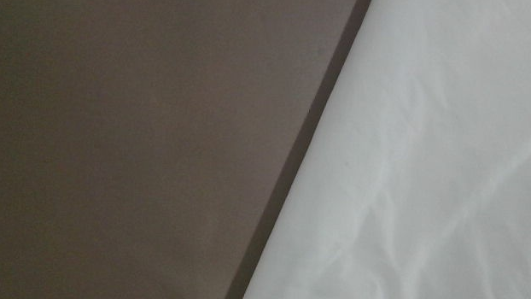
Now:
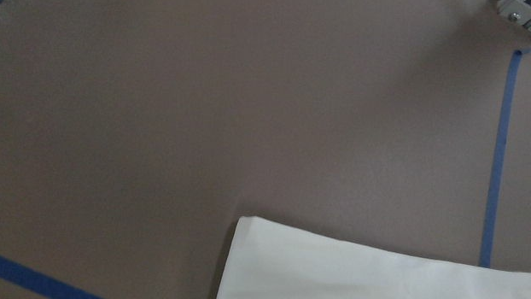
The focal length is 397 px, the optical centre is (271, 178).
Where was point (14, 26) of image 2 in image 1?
out of view
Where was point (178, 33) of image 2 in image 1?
out of view
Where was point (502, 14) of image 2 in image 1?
out of view
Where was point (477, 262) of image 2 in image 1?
out of view
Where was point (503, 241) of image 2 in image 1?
out of view
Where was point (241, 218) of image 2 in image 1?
out of view
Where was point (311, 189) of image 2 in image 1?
out of view
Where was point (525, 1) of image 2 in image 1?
out of view
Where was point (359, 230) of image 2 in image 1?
out of view
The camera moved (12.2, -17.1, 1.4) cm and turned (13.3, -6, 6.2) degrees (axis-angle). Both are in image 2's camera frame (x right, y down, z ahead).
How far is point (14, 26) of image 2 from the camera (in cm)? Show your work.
In image 1: out of view, so can't triangulate
Depth by eye ≈ 26.3 cm
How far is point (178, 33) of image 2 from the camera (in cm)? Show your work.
In image 1: out of view, so can't triangulate
Depth by eye ≈ 29.5 cm
